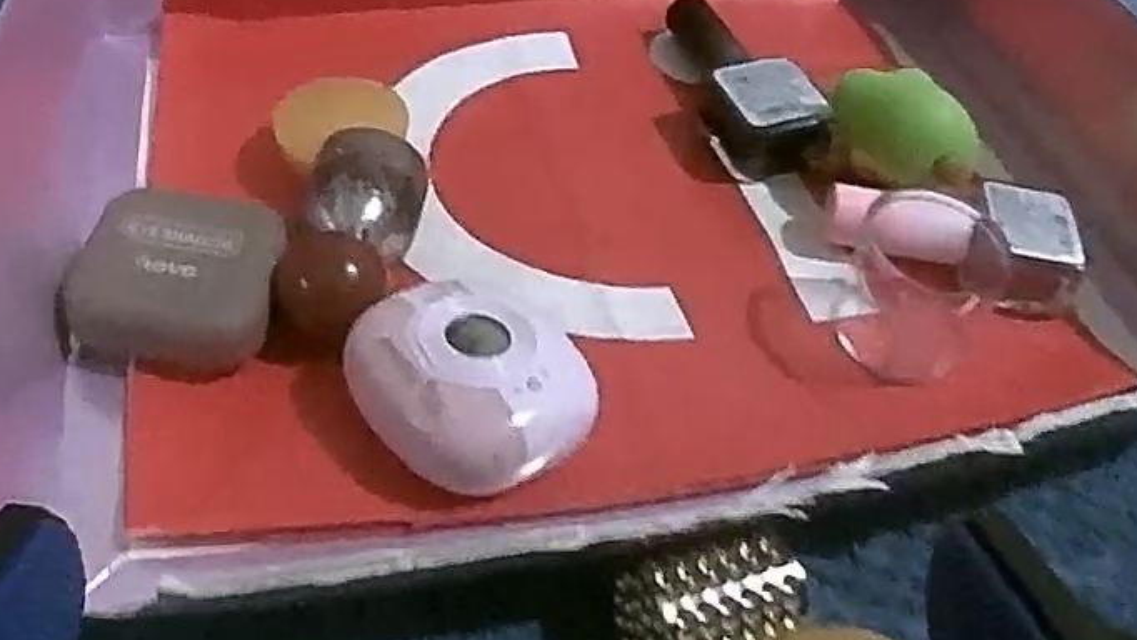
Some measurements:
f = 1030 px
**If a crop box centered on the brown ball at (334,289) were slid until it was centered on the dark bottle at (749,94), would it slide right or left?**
right

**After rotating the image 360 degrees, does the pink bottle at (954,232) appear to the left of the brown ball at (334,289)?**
no

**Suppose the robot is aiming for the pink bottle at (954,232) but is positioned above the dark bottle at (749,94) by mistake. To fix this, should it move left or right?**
right

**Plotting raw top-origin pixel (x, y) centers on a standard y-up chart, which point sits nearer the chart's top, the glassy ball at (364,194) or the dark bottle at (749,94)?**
the glassy ball

